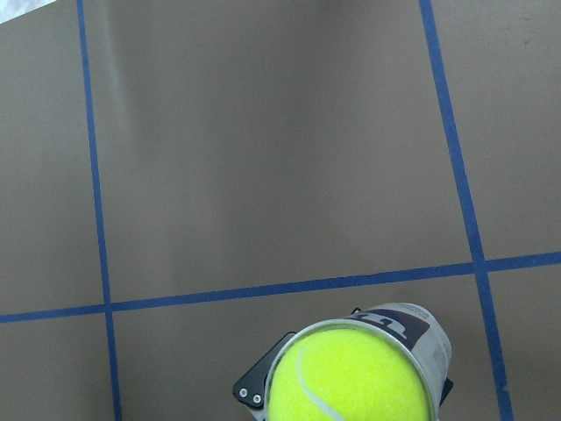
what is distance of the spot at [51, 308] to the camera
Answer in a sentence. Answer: Relative to the camera, the spot at [51, 308] sits at a depth of 20.2 inches.
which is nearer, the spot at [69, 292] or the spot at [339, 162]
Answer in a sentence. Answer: Of the spot at [69, 292] and the spot at [339, 162], the shallower in depth is the spot at [339, 162].
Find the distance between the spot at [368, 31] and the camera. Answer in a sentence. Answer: The camera sees the spot at [368, 31] at a depth of 15.8 inches.
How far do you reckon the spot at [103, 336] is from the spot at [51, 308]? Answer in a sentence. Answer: As the crow flies, the spot at [103, 336] to the spot at [51, 308] is 3.5 inches.
